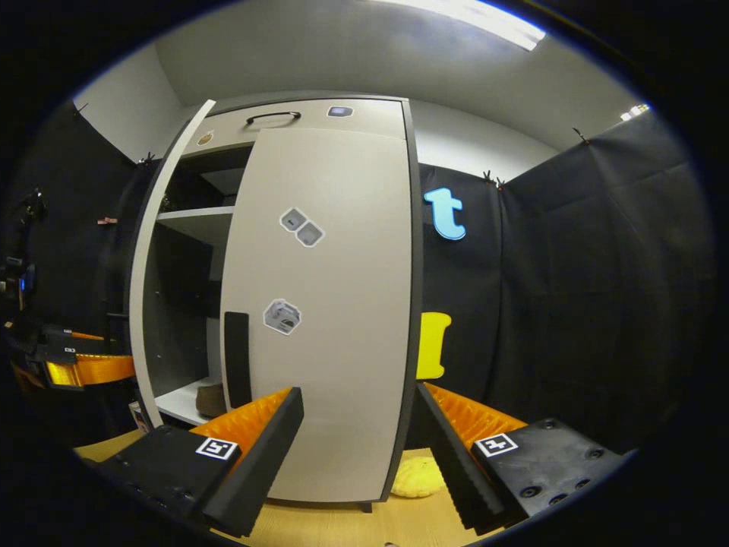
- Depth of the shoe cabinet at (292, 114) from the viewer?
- 0.374 m.
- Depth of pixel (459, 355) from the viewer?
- 0.863 m.
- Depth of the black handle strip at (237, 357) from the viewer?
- 0.270 m.
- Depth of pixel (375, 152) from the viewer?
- 0.352 m.
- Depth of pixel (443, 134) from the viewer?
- 1.308 m.
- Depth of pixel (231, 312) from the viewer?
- 0.282 m.
